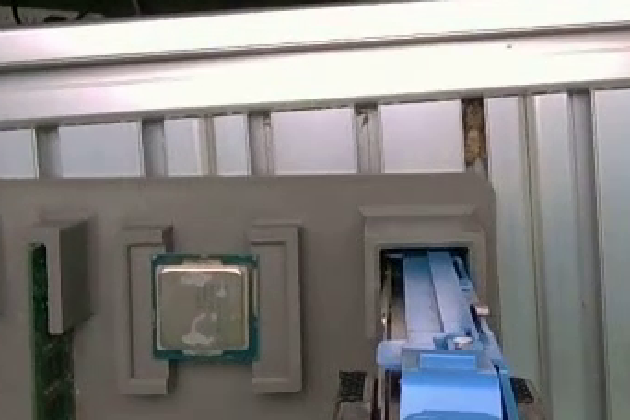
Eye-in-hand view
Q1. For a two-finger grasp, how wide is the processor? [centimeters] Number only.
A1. 3.5

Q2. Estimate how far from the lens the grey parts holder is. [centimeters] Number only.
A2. 26.5

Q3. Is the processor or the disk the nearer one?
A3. disk

